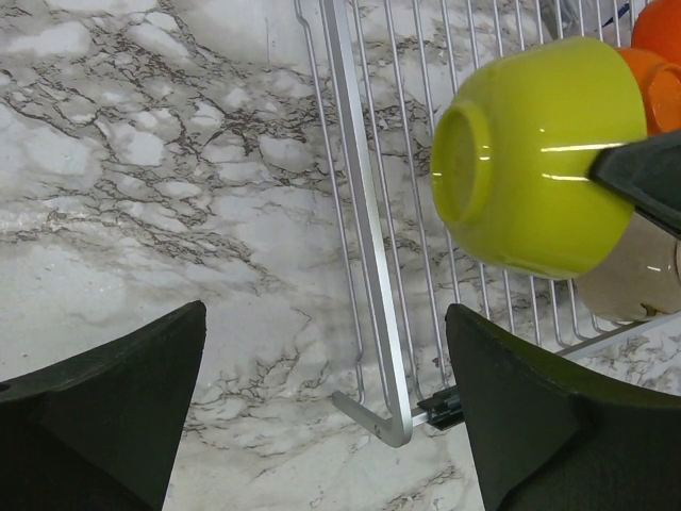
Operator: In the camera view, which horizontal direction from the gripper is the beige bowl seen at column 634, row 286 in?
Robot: Right
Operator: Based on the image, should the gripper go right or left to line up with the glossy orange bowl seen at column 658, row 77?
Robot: Right
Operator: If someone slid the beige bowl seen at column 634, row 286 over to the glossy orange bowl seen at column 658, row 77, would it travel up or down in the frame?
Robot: Up
